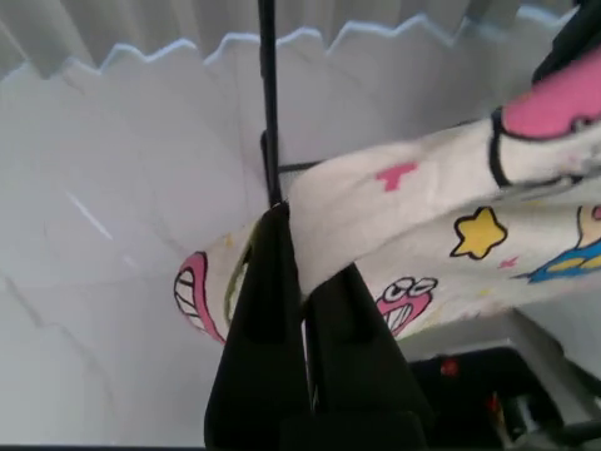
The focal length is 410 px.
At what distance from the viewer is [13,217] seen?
1.06m

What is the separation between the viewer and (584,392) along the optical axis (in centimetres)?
77.8

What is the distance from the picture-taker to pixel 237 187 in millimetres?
1158

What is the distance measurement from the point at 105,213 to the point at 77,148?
0.25 meters

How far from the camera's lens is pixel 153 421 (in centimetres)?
88.5

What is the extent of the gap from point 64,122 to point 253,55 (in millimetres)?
647

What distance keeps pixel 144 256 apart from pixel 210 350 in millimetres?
309

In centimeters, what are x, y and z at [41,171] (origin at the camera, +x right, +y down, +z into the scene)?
(-76.6, -16.2, 112.8)

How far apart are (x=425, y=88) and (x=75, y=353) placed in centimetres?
127.1

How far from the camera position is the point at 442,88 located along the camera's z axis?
4.415 feet

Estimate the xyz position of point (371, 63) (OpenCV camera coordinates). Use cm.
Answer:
(23.1, -53.6, 137.3)

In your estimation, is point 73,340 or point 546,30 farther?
point 546,30

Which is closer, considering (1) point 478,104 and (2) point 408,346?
(2) point 408,346

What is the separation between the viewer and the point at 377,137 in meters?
1.25

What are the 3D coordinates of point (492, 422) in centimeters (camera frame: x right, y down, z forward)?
(34.5, 35.7, 76.6)

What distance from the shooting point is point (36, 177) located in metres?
1.12

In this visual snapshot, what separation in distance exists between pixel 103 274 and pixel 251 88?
734mm

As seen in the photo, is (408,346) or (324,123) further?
(324,123)

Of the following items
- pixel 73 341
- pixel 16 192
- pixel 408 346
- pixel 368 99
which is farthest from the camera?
pixel 368 99

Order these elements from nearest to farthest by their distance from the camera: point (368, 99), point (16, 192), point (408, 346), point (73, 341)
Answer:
point (408, 346), point (73, 341), point (16, 192), point (368, 99)

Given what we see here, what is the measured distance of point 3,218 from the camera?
1059 millimetres

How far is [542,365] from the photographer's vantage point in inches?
30.52

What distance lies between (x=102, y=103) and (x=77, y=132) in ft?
0.42
